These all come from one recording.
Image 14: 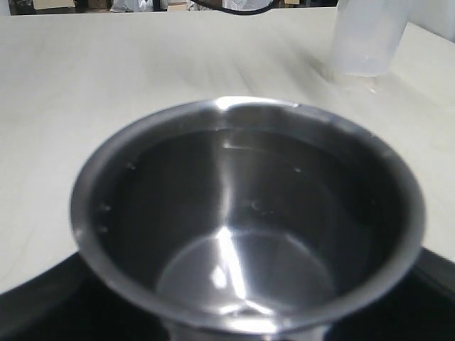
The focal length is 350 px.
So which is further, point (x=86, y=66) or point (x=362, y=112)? point (x=86, y=66)
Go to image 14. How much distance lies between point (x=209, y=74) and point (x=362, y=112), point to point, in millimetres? 172
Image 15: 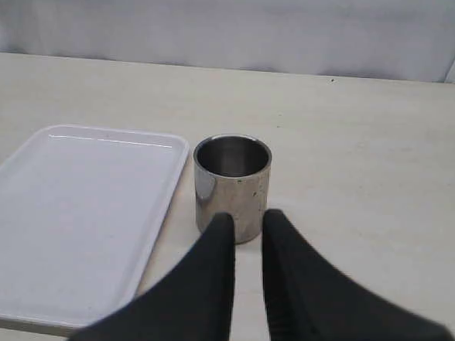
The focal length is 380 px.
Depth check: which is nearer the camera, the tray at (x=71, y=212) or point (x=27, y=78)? tray at (x=71, y=212)
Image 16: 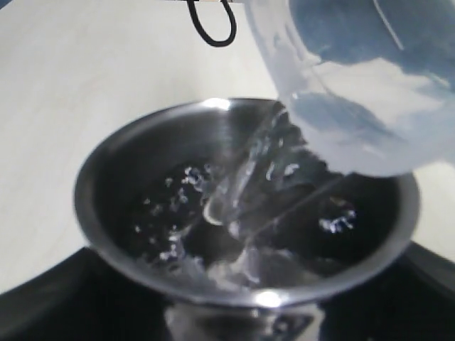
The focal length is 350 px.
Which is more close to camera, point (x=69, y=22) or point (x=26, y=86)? point (x=26, y=86)
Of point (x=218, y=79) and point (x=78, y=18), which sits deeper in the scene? point (x=78, y=18)
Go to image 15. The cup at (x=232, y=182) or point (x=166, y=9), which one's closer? cup at (x=232, y=182)
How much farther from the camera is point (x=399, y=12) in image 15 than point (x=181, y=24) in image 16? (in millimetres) 94
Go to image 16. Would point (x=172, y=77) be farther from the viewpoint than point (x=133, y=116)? yes
